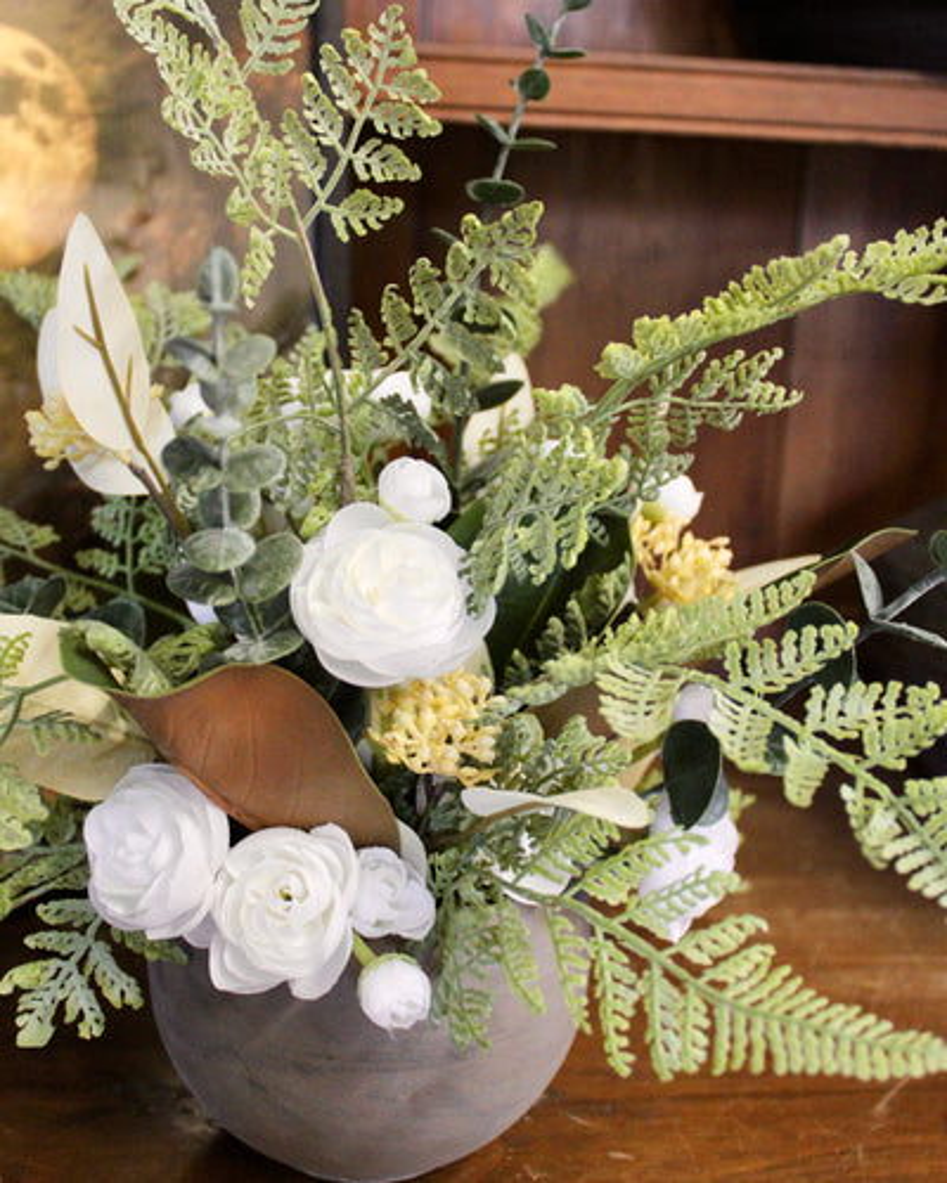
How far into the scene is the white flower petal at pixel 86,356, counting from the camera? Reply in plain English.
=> Looking through the camera, the white flower petal at pixel 86,356 is about 750 millimetres away.
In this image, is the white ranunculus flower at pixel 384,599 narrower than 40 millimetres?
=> Nope
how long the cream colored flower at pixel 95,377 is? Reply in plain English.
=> At its longest, the cream colored flower at pixel 95,377 measures roughly 110 millimetres.
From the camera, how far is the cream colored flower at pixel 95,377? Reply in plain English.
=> The scene depth at the cream colored flower at pixel 95,377 is 751 millimetres.
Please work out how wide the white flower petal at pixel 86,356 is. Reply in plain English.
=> The span of the white flower petal at pixel 86,356 from edge to edge is 33 millimetres.
